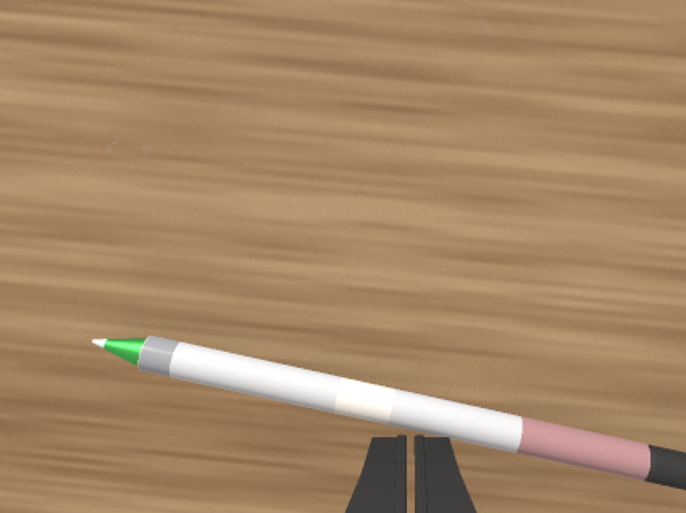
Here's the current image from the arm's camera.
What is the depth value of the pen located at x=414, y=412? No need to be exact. Approximately 13 cm
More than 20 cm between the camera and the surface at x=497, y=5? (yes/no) No
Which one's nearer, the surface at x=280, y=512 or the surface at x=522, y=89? The surface at x=522, y=89
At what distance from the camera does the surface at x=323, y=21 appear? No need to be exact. Approximately 12 cm
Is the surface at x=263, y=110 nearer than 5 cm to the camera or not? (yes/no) No
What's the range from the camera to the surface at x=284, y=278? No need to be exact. Approximately 13 cm
